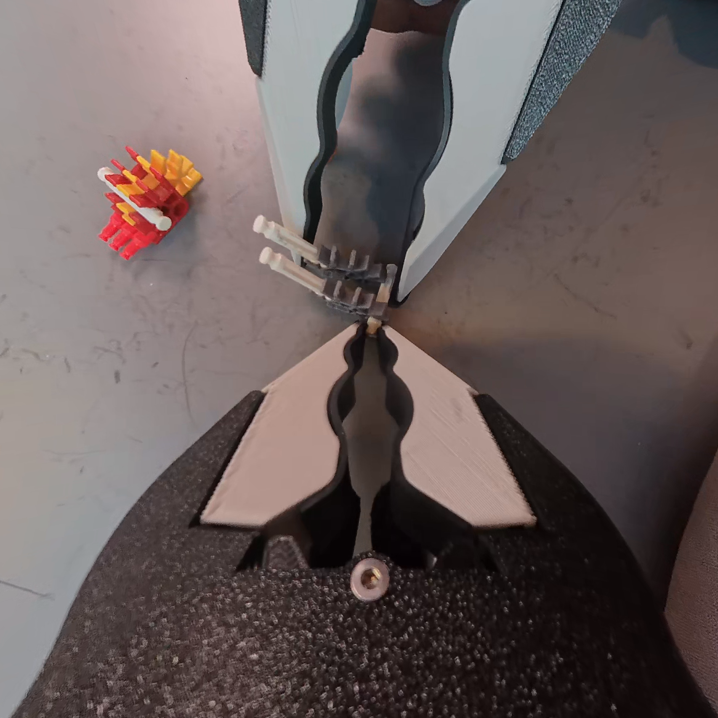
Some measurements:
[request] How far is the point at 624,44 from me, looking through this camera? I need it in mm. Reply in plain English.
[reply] In camera coordinates, the point at 624,44 has a depth of 167 mm.
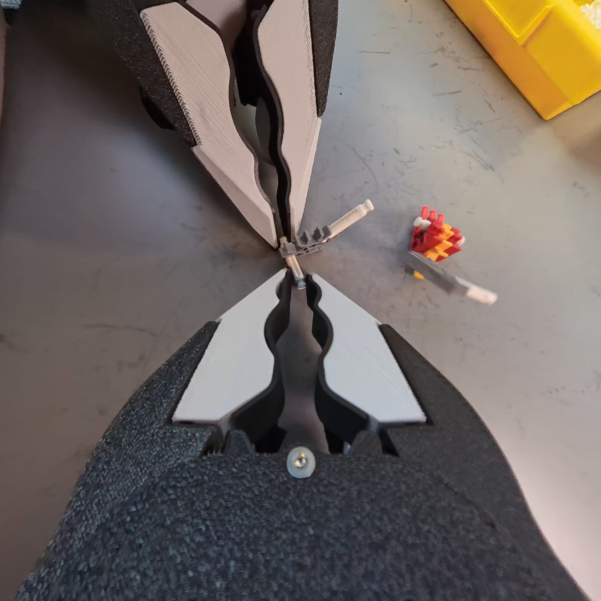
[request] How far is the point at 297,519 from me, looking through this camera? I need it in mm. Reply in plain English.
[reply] In camera coordinates, the point at 297,519 has a depth of 44 mm.
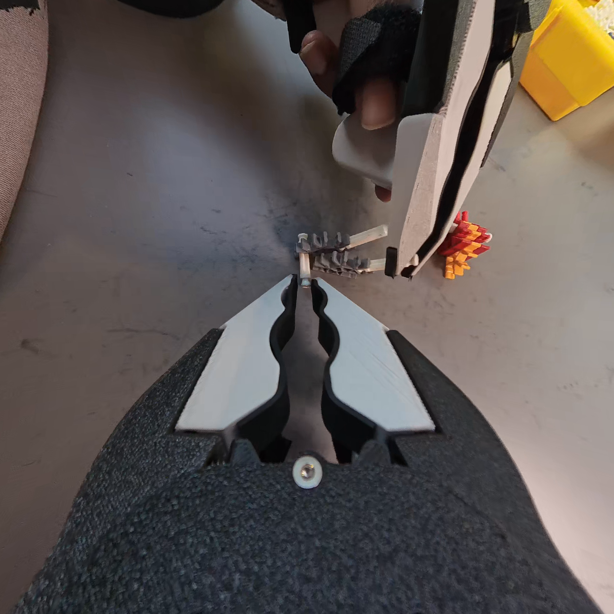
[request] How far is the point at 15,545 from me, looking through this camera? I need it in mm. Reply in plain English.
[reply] In camera coordinates, the point at 15,545 has a depth of 111 mm.
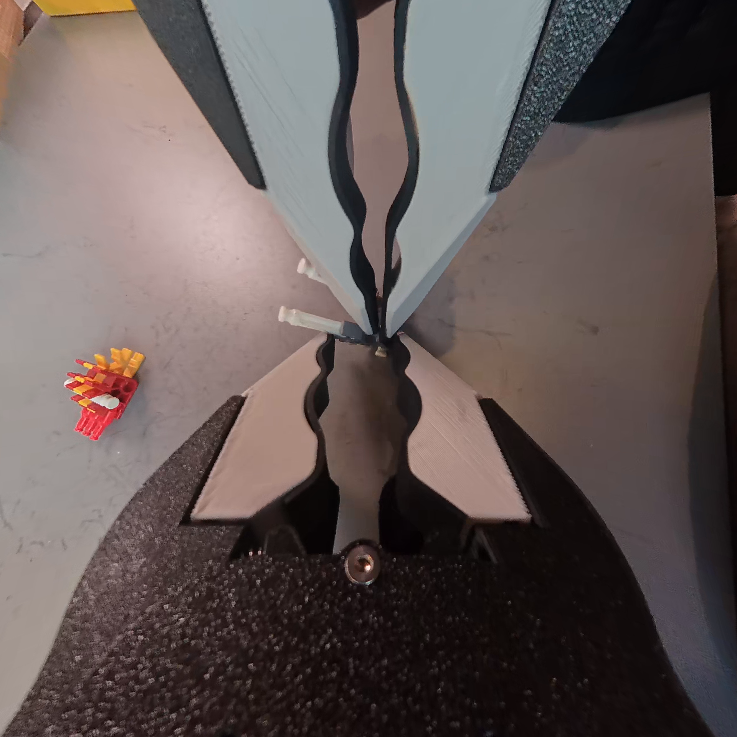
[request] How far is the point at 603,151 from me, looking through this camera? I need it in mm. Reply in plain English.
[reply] In camera coordinates, the point at 603,151 has a depth of 169 mm.
